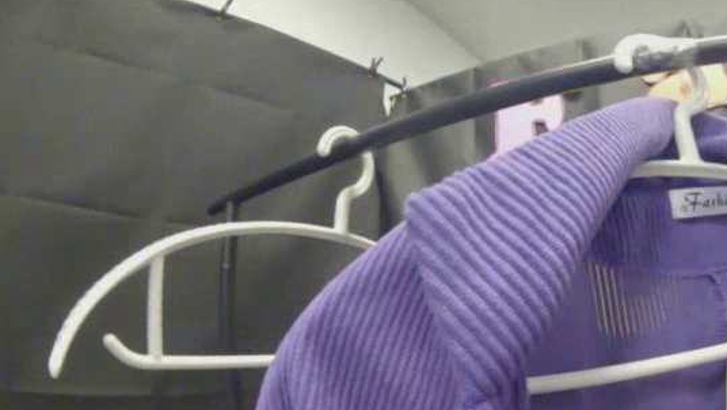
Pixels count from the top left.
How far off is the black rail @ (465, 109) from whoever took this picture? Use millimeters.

292 millimeters

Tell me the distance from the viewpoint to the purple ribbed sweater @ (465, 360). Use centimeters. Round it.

8 centimeters

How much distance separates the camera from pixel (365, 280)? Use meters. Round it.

0.15 meters

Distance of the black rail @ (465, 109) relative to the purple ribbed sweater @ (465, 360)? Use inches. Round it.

10 inches

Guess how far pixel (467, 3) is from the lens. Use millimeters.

2324 millimeters

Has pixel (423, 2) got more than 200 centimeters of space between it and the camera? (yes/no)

yes

